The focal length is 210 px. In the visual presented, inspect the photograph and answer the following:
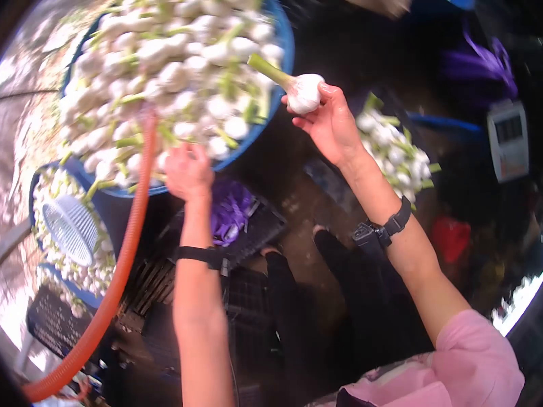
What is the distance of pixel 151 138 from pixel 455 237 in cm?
154.8

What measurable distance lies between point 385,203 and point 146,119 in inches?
19.24

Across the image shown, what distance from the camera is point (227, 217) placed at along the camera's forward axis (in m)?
0.860

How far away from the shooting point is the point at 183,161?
0.346m

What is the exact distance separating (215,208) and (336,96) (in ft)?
2.340

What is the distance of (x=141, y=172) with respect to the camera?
36.4cm

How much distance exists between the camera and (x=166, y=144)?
408mm

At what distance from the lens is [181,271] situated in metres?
0.265

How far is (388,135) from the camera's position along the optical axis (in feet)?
1.714

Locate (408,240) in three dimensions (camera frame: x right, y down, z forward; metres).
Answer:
(0.207, 0.055, 0.261)

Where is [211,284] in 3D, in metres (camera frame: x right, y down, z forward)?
(-0.086, 0.113, 0.268)

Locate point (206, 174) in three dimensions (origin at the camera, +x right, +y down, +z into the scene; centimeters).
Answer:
(-11.8, -5.2, 36.1)

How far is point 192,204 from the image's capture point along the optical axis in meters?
0.348

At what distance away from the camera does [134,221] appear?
1.063 ft

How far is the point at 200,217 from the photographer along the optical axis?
1.105 feet
